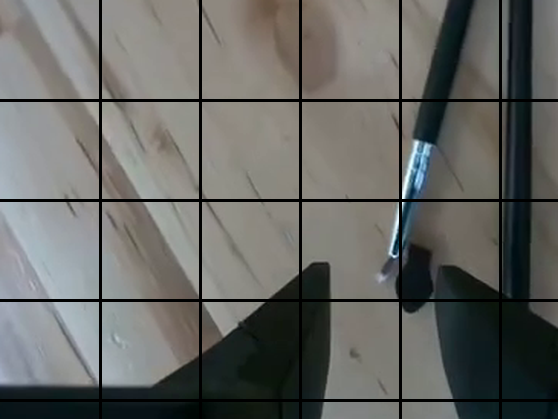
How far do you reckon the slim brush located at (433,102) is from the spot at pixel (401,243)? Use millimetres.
36 millimeters.
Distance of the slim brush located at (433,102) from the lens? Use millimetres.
119 millimeters.
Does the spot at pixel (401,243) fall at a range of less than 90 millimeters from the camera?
No.
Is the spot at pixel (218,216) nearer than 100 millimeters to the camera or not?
No.
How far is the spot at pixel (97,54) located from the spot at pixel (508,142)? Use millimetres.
120 millimeters.
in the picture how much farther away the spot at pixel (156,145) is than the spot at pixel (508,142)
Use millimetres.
34 millimeters.
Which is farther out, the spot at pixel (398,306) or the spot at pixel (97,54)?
The spot at pixel (97,54).
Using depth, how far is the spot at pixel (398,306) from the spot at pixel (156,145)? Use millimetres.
82 millimeters.
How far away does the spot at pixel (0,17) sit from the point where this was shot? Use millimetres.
165 millimeters.
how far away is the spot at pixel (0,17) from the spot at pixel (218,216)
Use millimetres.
95 millimeters.
